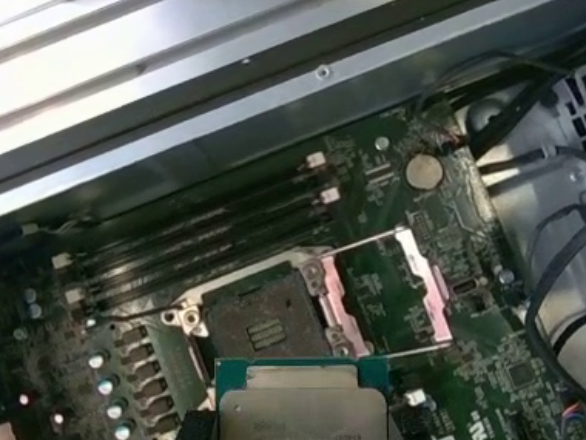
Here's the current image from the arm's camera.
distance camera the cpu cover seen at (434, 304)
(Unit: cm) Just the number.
29.9
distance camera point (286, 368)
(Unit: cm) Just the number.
16.4
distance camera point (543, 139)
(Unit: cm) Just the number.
36.5
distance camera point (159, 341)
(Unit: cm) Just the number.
33.7
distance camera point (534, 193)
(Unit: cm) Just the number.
36.1
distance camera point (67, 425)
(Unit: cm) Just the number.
33.4
